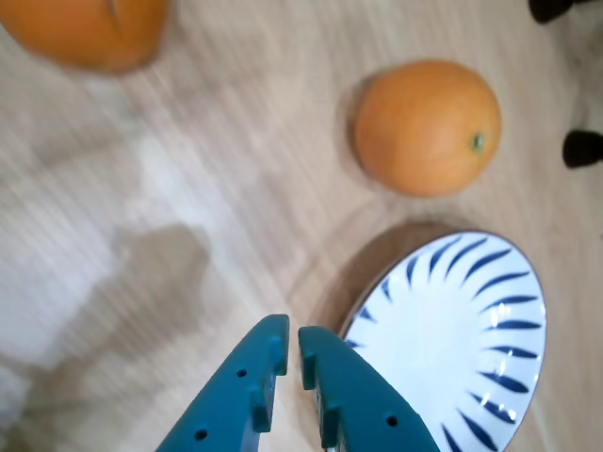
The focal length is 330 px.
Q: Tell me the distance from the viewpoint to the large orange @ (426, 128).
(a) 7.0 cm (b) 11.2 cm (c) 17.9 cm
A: c
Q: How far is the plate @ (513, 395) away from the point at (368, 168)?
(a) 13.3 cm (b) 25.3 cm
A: b
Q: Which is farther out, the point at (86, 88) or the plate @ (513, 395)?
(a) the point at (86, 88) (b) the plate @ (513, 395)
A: b
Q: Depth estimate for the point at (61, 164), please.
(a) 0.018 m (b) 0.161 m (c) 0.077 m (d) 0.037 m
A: b
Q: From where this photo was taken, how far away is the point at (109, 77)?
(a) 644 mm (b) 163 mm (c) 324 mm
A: b
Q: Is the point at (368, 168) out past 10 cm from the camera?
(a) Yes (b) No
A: a
